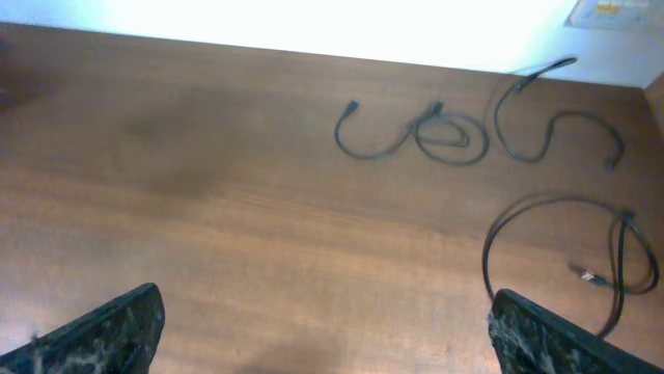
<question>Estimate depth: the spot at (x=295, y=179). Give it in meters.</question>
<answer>0.631 meters</answer>
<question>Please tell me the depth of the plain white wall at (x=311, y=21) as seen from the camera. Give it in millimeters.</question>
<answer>753 millimeters</answer>
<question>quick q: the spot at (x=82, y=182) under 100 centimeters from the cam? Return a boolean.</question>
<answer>true</answer>
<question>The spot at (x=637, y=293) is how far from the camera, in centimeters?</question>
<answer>51.5 centimeters</answer>
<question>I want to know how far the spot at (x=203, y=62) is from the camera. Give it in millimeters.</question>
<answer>803 millimeters</answer>
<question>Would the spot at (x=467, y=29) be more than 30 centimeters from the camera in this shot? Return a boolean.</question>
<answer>true</answer>
